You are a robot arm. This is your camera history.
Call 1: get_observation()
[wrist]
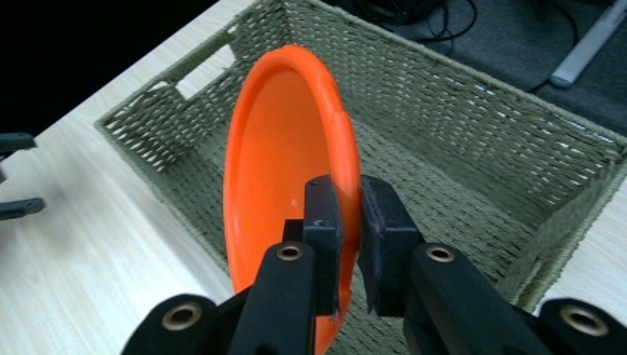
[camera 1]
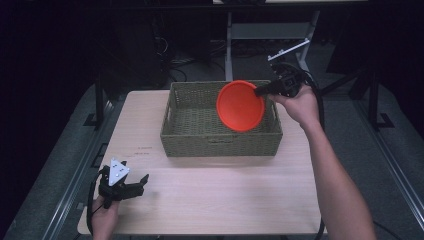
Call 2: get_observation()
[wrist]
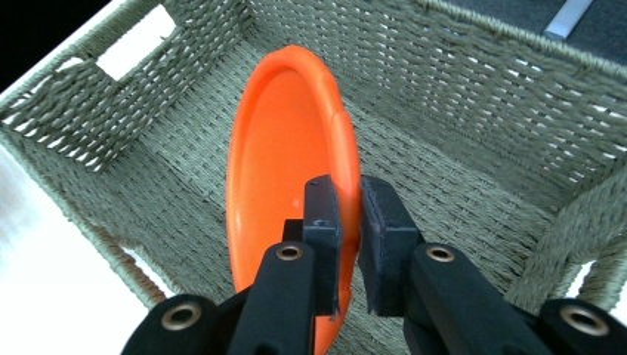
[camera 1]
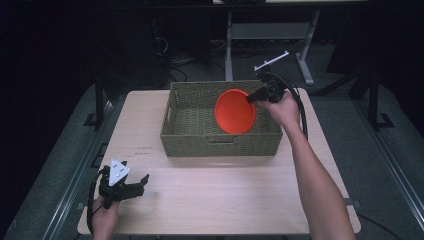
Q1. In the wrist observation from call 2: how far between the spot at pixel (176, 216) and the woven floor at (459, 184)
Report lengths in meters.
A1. 0.266

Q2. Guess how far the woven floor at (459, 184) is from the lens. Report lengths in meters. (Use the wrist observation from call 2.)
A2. 0.283

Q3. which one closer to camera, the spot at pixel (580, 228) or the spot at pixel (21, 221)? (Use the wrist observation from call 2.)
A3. spot at pixel (580, 228)

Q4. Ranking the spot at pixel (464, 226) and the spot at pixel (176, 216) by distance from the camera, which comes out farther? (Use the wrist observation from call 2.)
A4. spot at pixel (176, 216)

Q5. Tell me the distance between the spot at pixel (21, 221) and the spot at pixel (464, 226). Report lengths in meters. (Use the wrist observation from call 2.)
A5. 0.450

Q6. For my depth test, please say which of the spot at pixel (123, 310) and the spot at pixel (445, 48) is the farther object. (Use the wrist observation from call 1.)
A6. spot at pixel (445, 48)

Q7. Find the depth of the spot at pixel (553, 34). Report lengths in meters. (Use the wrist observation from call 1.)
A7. 1.380

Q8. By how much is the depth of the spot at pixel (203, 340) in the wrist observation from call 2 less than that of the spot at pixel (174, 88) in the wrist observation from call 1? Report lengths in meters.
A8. 0.305

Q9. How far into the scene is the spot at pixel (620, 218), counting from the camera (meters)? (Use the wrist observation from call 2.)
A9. 0.170

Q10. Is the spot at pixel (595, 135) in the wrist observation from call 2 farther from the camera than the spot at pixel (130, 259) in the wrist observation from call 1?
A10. No

